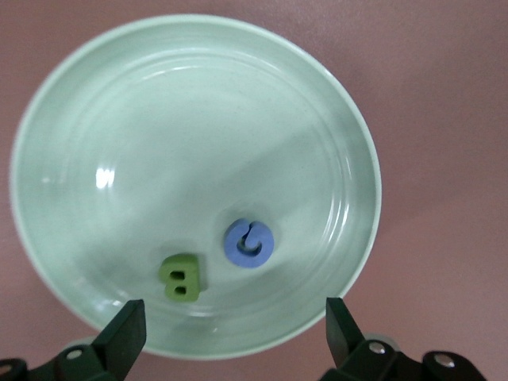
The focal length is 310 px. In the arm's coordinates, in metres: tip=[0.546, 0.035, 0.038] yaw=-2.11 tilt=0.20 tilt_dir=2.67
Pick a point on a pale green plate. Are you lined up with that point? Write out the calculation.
Pale green plate: at (186, 125)
Going straight down, the gripper lands at: (237, 268)
Error right in the image ≈ -0.027 m
Error up in the image ≈ 0.090 m
Image right, in the arm's axes = (cos(yaw), sin(yaw)) = (cos(-2.11), sin(-2.11)) = (-0.513, -0.858)
Image up, in the arm's axes = (-sin(yaw), cos(yaw)) = (0.858, -0.513)
Move = error right × image right + error up × image up = -0.027 × (-0.513, -0.858) + 0.090 × (0.858, -0.513) = (0.091, -0.023) m
Goal = tip + move = (0.546, 0.035) + (0.091, -0.023) = (0.637, 0.012) m
Distance to move = √(0.091² + (-0.023)²) = 0.094 m
Lined up (within 0.02 m)? 0.094 ≥ 0.02, so no
